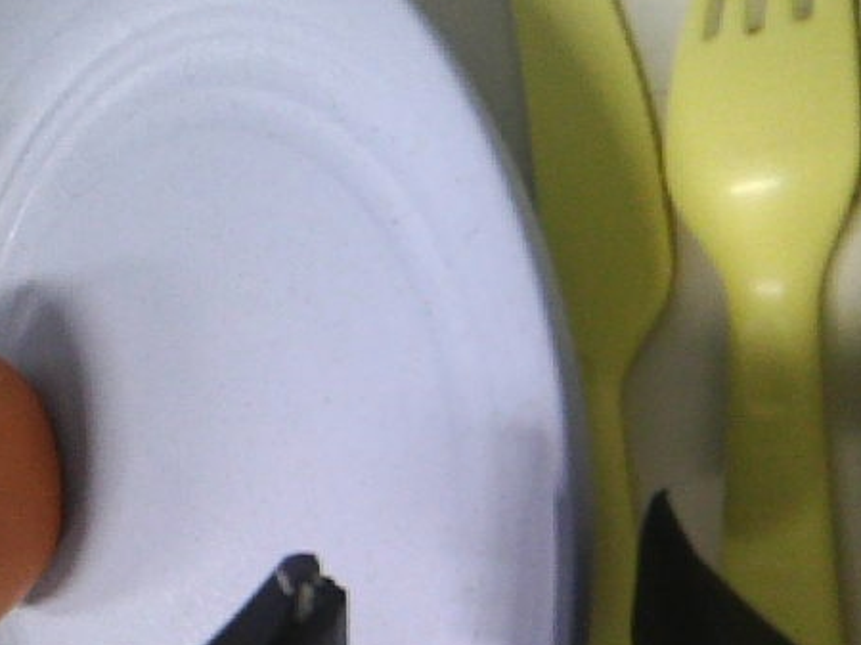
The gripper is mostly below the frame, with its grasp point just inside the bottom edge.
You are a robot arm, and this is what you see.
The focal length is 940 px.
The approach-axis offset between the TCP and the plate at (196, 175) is 10.3 cm.
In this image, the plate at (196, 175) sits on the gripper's left.
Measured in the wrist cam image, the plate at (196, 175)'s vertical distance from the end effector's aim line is 3.7 cm up.
